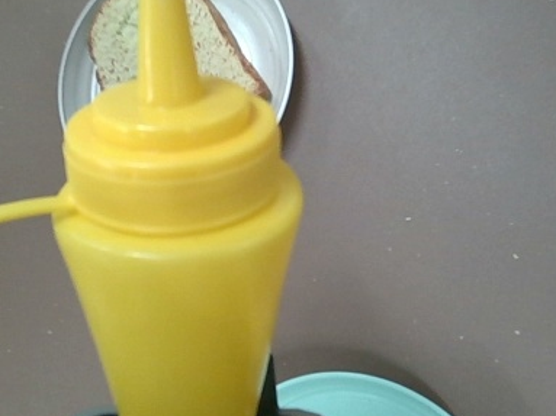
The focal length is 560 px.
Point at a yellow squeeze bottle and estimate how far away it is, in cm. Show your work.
Location: (177, 218)
Endpoints: (65, 203), (290, 251)
Span in pixels = √((290 − 65)² + (251 − 203)²) = 230 px
Actual span ≈ 3.8 cm
Depth = focal length × actual span / span in pixels = 560 × 3.8 / 230 = 9.3 cm
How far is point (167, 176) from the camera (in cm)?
8.2
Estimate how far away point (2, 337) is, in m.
0.482
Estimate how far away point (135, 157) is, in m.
0.083
